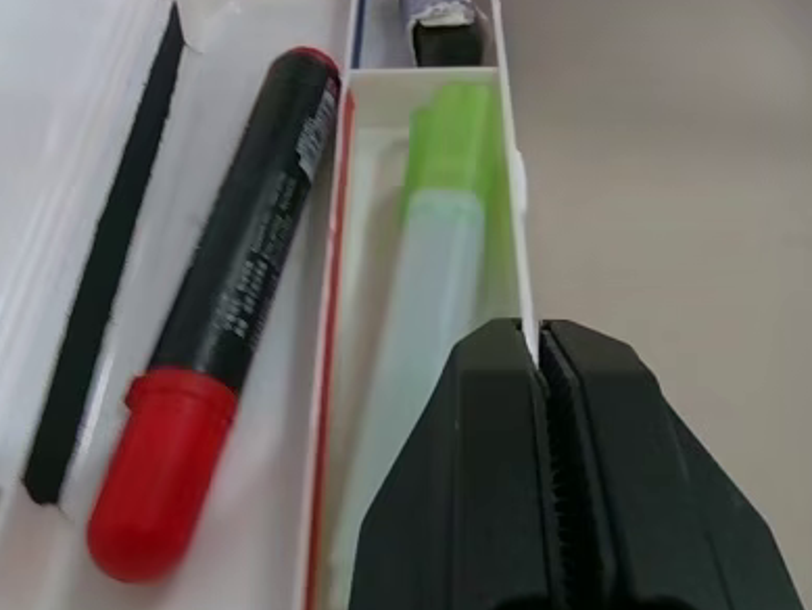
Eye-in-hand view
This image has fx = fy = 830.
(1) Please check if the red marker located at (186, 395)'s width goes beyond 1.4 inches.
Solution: no
